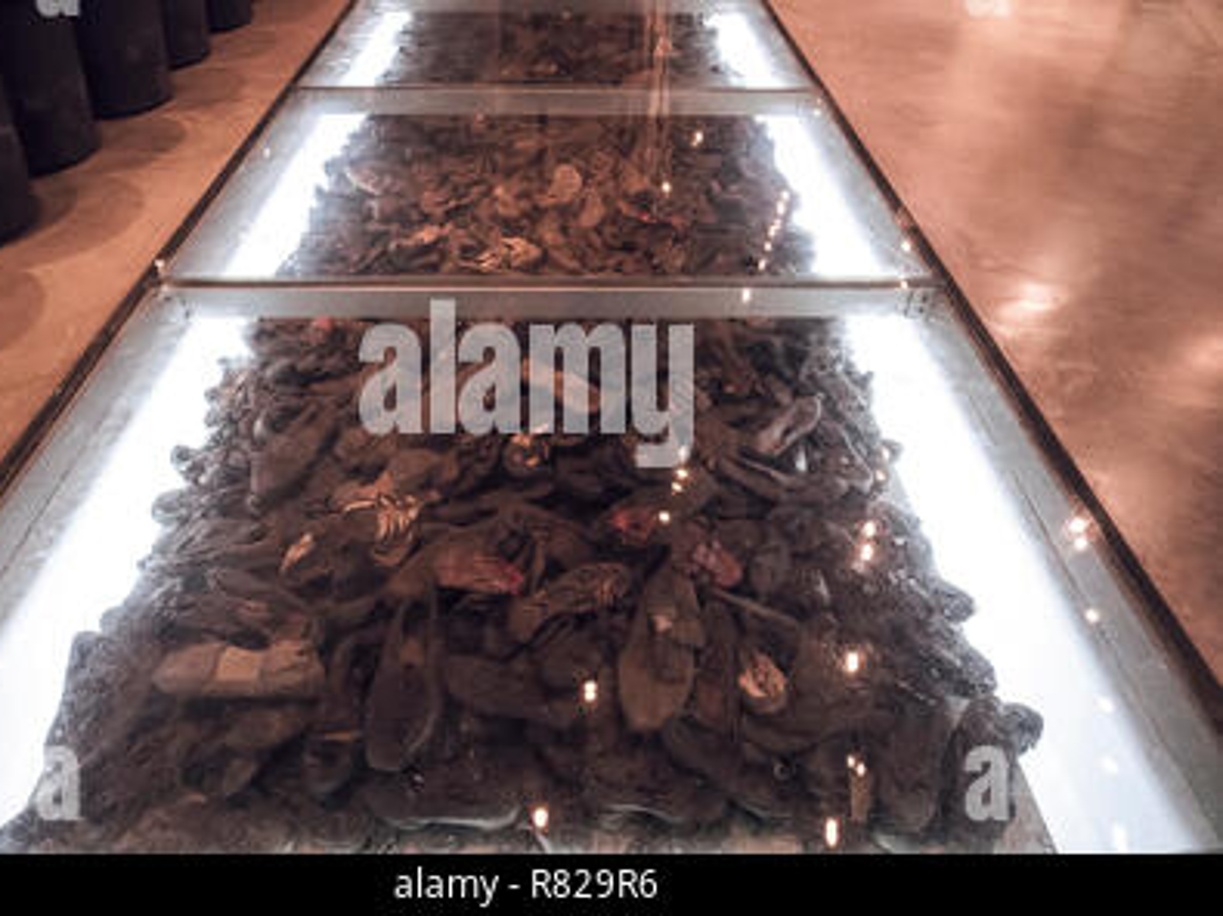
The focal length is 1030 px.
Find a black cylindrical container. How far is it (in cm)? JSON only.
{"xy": [20, 47], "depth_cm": 252.6}
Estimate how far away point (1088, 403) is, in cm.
198.9
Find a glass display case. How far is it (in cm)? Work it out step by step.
Position in the image: (549, 193)
Edge pixels: (215, 199), (877, 193)
Apparent span = √((877 - 215)² + (199 - 193)²) = 662 px
Actual span ≈ 163.6 cm
Depth = focal length × actual span / apparent span = 1030 × 163.6 / 662 = 254.5 cm
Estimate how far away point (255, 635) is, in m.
1.524
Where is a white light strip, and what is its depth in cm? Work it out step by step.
Position in the image: (1017, 604)
Edge pixels: (874, 320), (1140, 846)
Apparent span = √((1140 - 874)² + (846 - 320)²) = 589 px
Actual span ≈ 91.0 cm
Depth = focal length × actual span / apparent span = 1030 × 91.0 / 589 = 159.1 cm
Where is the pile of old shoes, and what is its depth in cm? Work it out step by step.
Position in the image: (534, 623)
Edge pixels: (78, 642), (970, 604)
Apparent span = √((970 - 78)² + (642 - 604)²) = 893 px
Actual span ≈ 131.2 cm
Depth = focal length × actual span / apparent span = 1030 × 131.2 / 893 = 151.3 cm
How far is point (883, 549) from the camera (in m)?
1.662
